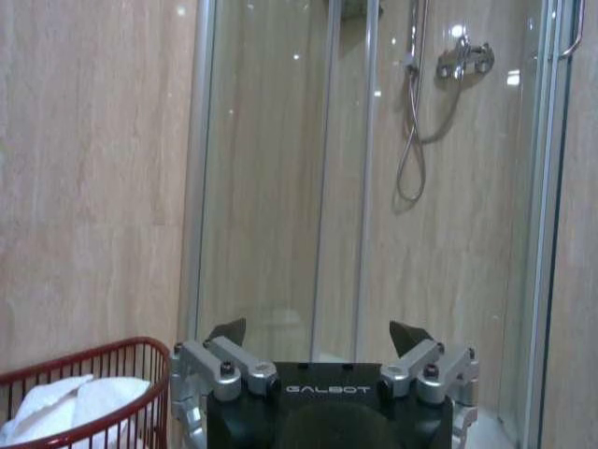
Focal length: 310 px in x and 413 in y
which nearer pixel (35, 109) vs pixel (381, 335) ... pixel (35, 109)
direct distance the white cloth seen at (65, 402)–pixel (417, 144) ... 1292 mm
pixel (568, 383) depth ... 1044 mm
